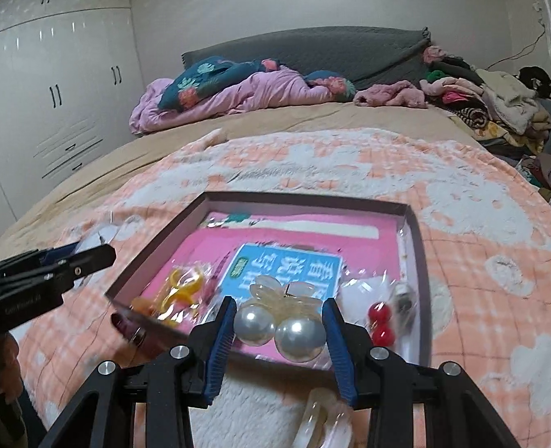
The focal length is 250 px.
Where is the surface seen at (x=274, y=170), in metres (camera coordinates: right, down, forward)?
(-0.002, -0.112, 0.516)

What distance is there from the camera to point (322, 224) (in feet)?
1.090

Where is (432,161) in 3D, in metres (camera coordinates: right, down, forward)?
(0.369, -0.153, 0.501)

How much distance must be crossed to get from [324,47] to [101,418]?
216.6 cm

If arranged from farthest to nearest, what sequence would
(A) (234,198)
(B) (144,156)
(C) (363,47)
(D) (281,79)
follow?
(C) (363,47) > (D) (281,79) > (B) (144,156) > (A) (234,198)

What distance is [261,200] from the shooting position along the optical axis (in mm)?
365

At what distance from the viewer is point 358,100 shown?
48.43 inches

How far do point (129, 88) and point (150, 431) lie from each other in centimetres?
311.1

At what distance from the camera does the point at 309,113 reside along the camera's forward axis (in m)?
1.132

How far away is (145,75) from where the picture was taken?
2.303m

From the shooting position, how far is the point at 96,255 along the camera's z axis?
0.153 m

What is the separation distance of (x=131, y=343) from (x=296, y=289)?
20.3 cm

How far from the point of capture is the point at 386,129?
0.784 m

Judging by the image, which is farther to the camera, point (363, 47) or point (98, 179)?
point (363, 47)

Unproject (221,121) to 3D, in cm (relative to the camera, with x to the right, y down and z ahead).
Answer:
(-30.0, -57.2, 129.6)

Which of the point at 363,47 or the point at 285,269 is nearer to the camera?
the point at 285,269

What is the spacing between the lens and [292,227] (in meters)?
0.339

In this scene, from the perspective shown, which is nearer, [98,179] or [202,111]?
[98,179]

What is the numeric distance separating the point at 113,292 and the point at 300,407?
0.221 m

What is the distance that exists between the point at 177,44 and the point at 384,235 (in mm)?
2824

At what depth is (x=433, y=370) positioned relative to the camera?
6.2 centimetres

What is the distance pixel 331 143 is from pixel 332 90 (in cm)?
93.4

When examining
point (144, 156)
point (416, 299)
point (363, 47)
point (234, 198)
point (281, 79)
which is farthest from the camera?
point (363, 47)
